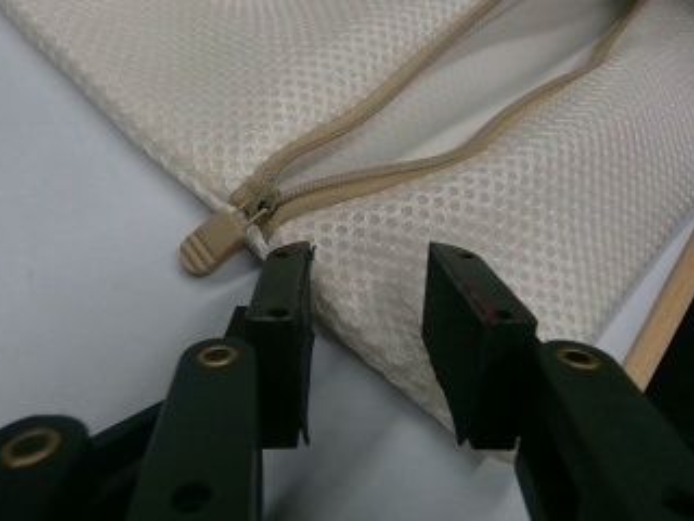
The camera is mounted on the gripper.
<question>Measure the straight-line distance from the spot at pixel column 98, row 192 to the spot at pixel column 144, row 309. In meters, please.</question>
<answer>Approximately 0.037 metres.</answer>
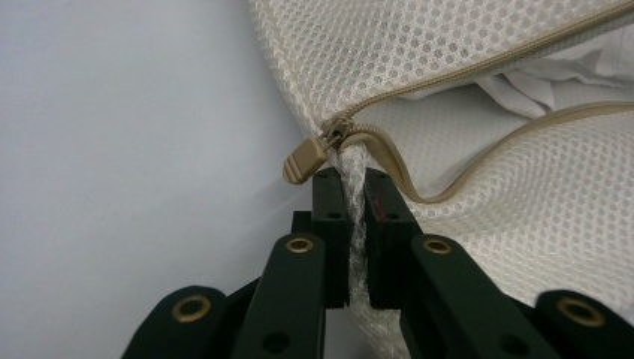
<question>Measure the straight-line distance from the spot at pixel column 245, row 301 to the spot at pixel column 334, row 244. In meters, please.</question>
<answer>Approximately 0.024 metres.</answer>
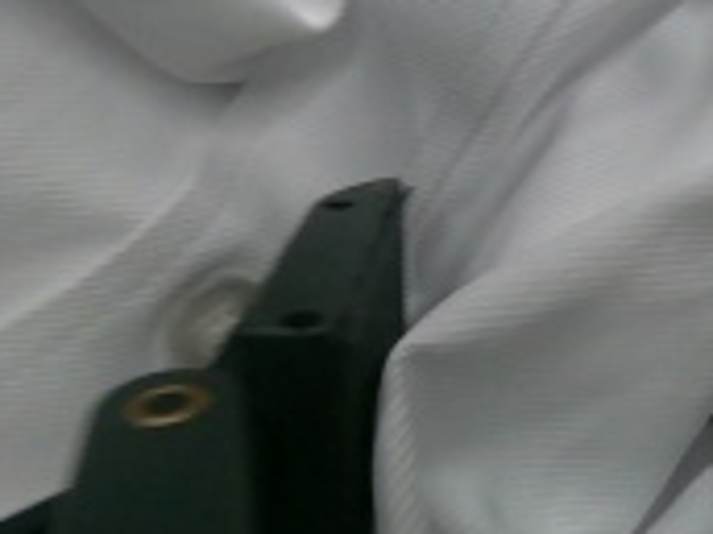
<question>Measure the straight-line distance from the spot at pixel column 126, row 117 to the spot at pixel column 495, row 436. In meters, please.</question>
<answer>Approximately 0.054 metres.</answer>
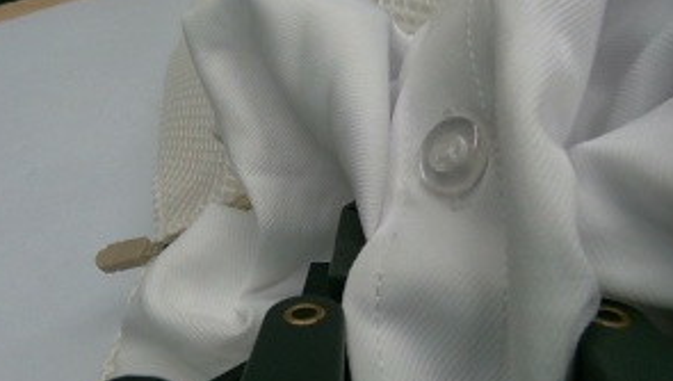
<question>Measure the straight-line distance from the spot at pixel column 179, row 359 to the spot at pixel column 388, row 208. In meters, please.</question>
<answer>Approximately 0.064 metres.</answer>
